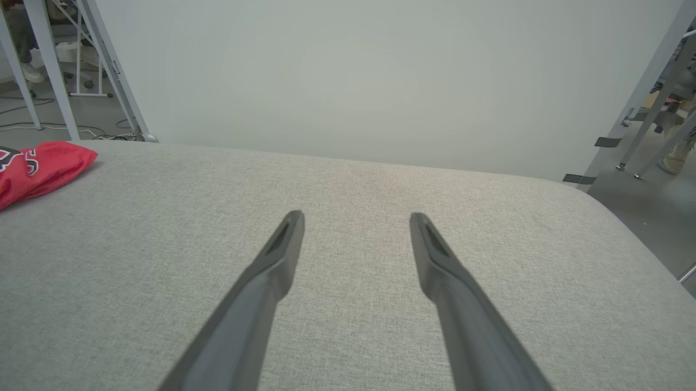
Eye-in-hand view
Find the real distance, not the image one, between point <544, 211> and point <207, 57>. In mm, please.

About 749 mm

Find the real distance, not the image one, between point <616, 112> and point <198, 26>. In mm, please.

About 902 mm

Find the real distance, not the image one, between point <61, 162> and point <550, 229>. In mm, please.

About 691 mm

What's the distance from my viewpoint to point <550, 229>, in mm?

About 334 mm

